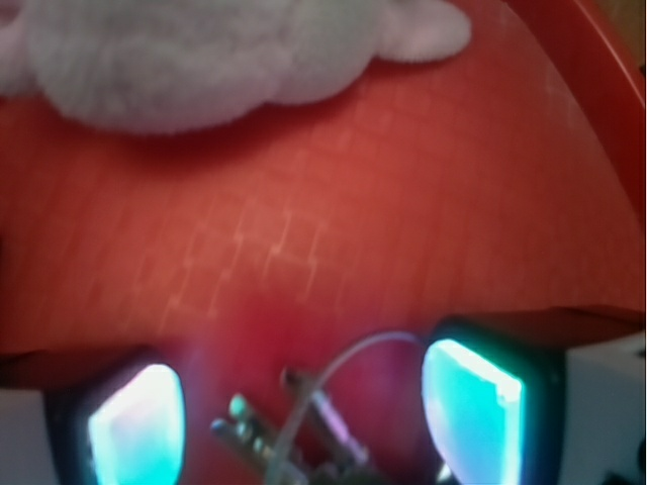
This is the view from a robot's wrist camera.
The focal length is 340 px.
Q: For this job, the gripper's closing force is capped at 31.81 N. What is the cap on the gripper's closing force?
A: 31.81 N
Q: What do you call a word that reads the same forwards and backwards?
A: It's called a palindrome, and "level" is one example.
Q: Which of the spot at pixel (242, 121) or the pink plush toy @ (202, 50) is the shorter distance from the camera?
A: pink plush toy @ (202, 50)
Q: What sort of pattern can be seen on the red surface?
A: A grid-like, woven-looking pattern
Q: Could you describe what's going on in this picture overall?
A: A pale, fuzzy item that looks like a soft toy rests on a red textured surface with a raised rim. Two gripper fingers with glowing blue-green parts reach in from the bottom corners. Between them are some thin metallic pieces and a curved, pale, wire-like loop.
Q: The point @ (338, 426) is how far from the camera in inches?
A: 2.7
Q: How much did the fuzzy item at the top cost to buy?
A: I can't tell its price from a photo.
